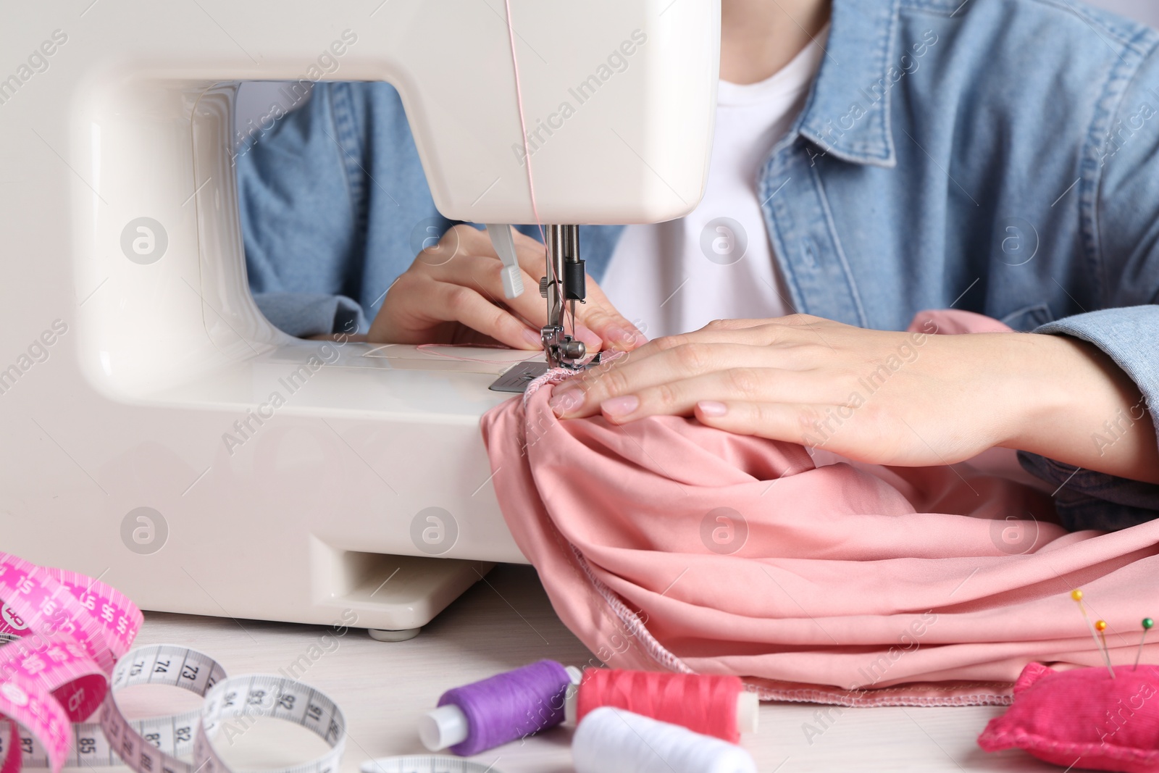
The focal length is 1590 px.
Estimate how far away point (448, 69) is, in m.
0.60
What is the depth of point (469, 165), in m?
0.62
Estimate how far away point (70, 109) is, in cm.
63.3
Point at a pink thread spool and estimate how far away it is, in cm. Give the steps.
Pixel: (670, 699)
Edges: (579, 687), (758, 711)
Span in pixels = √((758 - 579)² + (711 - 687)²) = 181 px
True span ≈ 6.0 cm
Depth = focal length · true span / span in pixels = 1590 · 6.0 / 181 = 52.7 cm
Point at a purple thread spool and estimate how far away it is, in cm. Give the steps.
Pixel: (498, 709)
Edges: (421, 737), (573, 682)
Span in pixels = √((573 - 421)² + (737 - 682)²) = 162 px
True span ≈ 5.5 cm
Depth = focal length · true span / span in pixels = 1590 · 5.5 / 162 = 54.0 cm
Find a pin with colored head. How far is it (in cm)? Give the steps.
Pixel: (1093, 632)
Edges: (1075, 589), (1114, 677)
Span in pixels = √((1114 - 1075)² + (677 - 589)²) = 96 px
True span ≈ 3.3 cm
Depth = focal length · true span / span in pixels = 1590 · 3.3 / 96 = 54.7 cm
